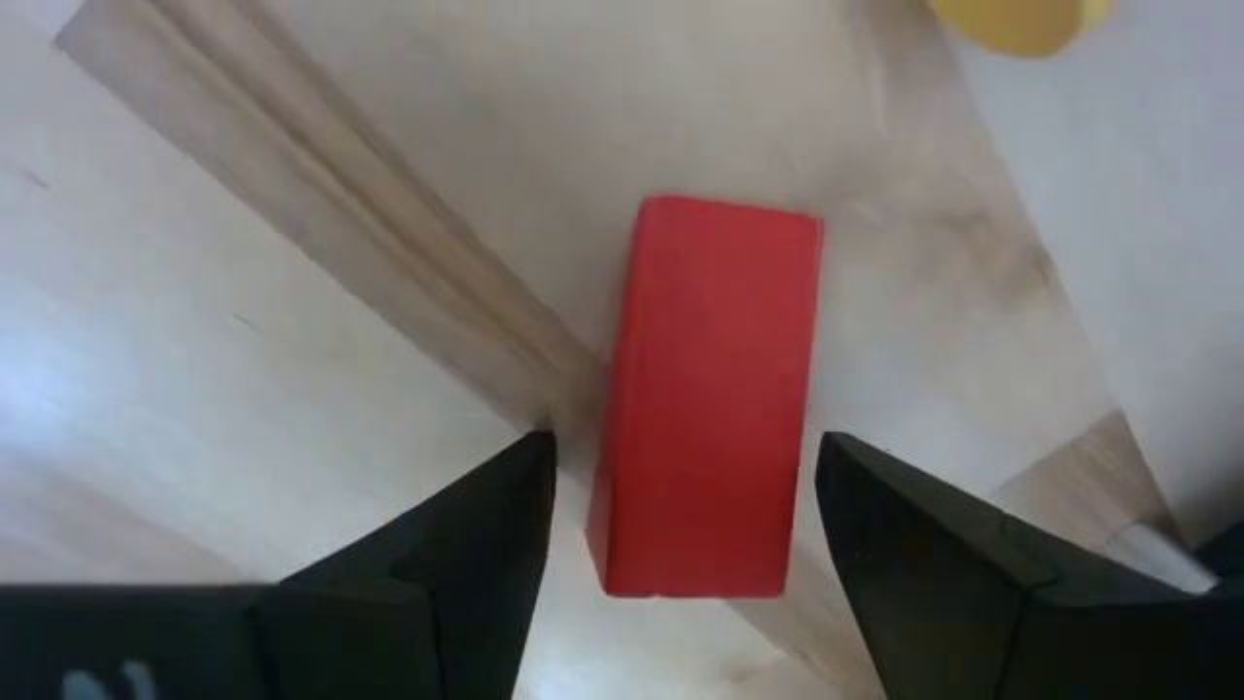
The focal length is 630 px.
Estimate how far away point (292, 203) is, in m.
0.087
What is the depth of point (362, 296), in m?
0.094
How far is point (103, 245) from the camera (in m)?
0.086
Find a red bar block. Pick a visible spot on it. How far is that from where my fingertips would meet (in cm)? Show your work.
Where the fingertips would meet: pixel (692, 461), depth ≈ 10.9 cm
Red bar block: pixel (704, 389), depth ≈ 9.5 cm
Forward = object depth - fingertip depth = 9.5 - 10.9 = -1.4 cm
Right of the fingertips ≈ 0.1 cm
Down from the fingertips ≈ -1.3 cm
Distance = √(forward² + right² + down²) = √((-1.4)² + 0.1² + (-1.3)²) = 1.9 cm
